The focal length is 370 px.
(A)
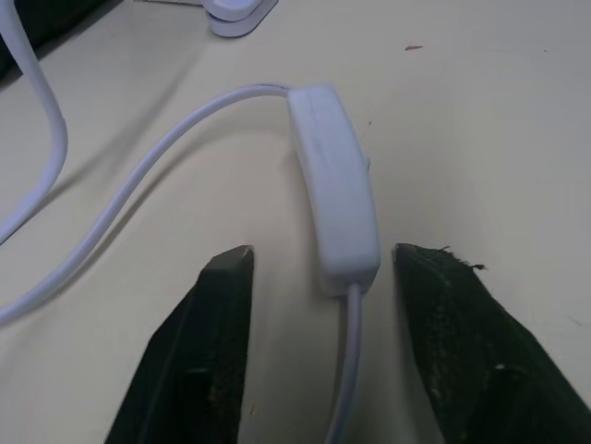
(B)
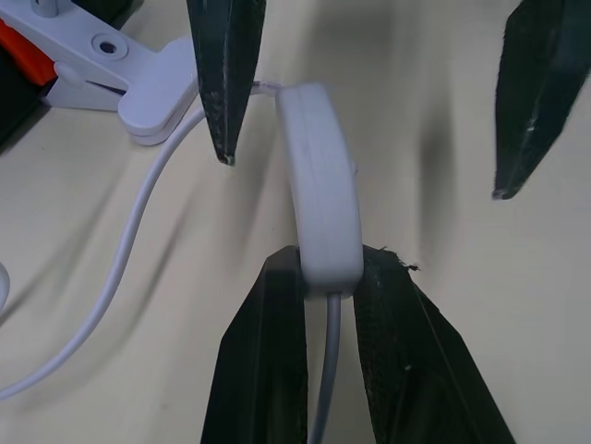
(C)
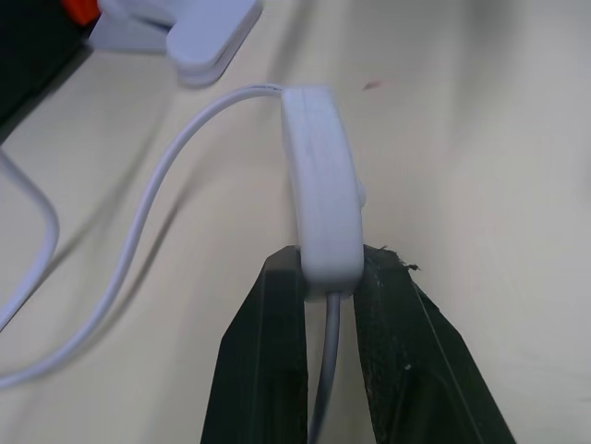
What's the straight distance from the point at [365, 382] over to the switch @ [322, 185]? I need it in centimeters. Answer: Around 4.7 cm
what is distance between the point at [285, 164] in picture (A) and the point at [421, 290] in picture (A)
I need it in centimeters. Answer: Around 6.6 cm
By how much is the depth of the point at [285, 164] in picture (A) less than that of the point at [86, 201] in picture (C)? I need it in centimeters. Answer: 3.3 cm
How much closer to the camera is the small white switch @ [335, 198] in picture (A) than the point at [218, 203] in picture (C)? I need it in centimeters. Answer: 5.8 cm
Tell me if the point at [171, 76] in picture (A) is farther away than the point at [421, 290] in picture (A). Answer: Yes
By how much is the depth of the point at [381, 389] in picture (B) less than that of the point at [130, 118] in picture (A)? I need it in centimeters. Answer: 8.9 cm
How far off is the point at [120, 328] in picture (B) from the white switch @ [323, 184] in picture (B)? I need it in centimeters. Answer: Around 11.8 cm
